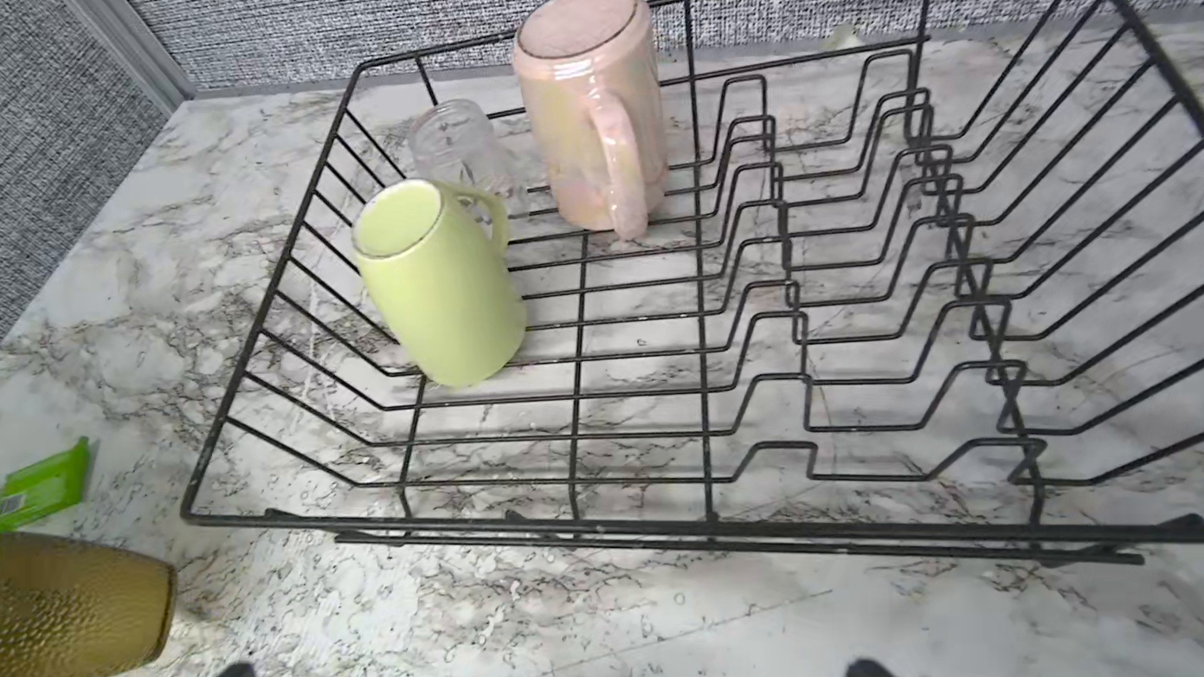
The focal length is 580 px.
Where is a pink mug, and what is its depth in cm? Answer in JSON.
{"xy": [586, 68], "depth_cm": 32.1}
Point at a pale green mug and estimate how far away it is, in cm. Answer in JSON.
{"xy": [430, 263], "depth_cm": 30.9}
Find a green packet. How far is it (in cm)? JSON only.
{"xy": [38, 490], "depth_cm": 45.6}
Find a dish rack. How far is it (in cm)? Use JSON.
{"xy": [967, 320], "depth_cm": 33.9}
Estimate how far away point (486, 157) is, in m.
0.399
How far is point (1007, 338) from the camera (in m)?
0.328
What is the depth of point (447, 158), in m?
0.382
